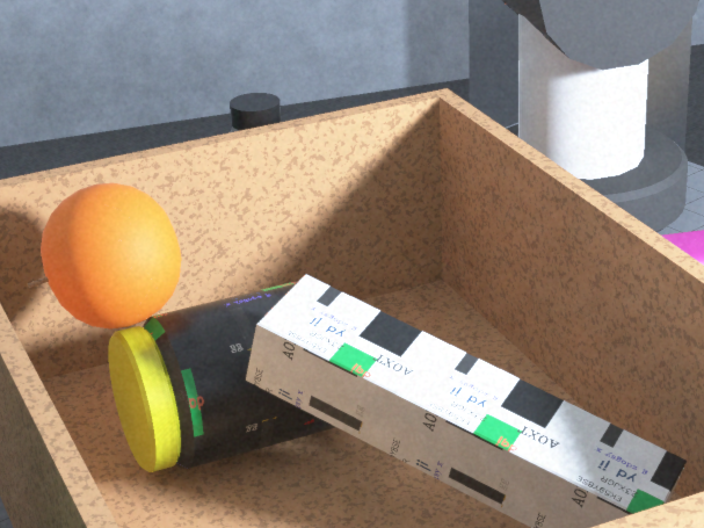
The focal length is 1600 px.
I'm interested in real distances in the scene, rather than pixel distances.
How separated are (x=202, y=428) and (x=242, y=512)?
4.4cm

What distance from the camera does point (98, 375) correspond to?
873 millimetres

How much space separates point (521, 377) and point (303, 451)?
13.1 centimetres

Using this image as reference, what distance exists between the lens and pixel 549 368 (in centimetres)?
85.1

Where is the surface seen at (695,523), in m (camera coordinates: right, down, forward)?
(0.118, 0.089, 0.550)

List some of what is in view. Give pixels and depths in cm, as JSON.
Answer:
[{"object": "box", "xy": [455, 414], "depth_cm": 69.1}, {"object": "jar", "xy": [200, 385], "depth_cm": 74.8}]

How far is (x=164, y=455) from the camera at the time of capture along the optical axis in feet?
2.480

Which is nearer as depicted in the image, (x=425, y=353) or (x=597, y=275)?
(x=425, y=353)

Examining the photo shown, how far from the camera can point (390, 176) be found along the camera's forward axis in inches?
35.84

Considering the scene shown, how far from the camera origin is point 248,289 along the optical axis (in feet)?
2.959

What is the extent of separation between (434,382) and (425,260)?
24.6 centimetres

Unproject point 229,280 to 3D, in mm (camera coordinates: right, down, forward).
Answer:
(-69, 9, 894)

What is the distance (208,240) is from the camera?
2.881 feet

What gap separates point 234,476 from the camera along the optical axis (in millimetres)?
783

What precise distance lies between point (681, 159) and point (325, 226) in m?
0.256

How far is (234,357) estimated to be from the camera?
2.481ft
